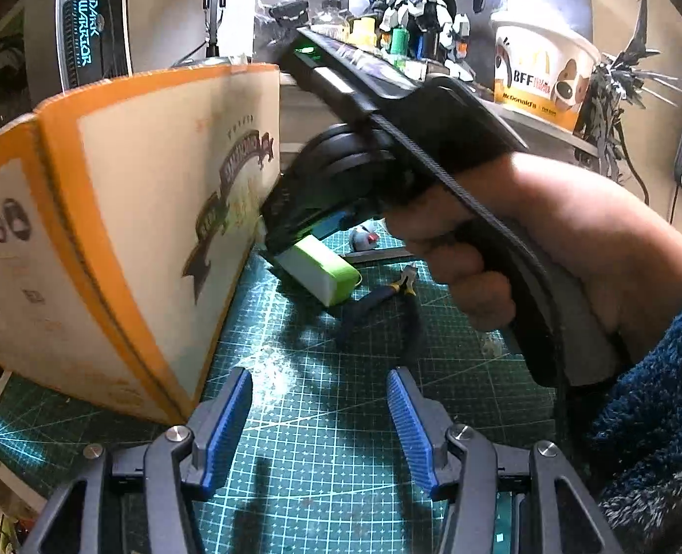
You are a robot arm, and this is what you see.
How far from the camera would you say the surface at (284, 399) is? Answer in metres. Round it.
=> Approximately 0.16 metres
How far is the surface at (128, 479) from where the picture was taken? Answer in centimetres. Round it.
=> Approximately 5 centimetres
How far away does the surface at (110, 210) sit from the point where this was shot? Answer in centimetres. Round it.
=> Approximately 7 centimetres
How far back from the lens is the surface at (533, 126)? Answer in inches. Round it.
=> Approximately 13 inches
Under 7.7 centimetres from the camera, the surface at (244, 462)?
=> No
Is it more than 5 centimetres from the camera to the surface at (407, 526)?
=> Yes
